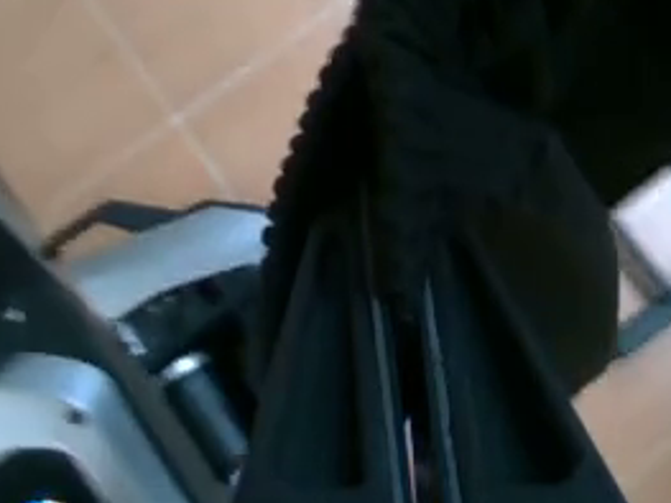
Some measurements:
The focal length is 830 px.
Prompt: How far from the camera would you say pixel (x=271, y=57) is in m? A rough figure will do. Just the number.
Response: 1.3

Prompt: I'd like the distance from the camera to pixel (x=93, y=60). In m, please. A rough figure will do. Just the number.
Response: 1.3

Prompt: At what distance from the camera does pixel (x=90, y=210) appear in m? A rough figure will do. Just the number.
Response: 1.3

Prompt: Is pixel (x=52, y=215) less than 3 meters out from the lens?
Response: yes

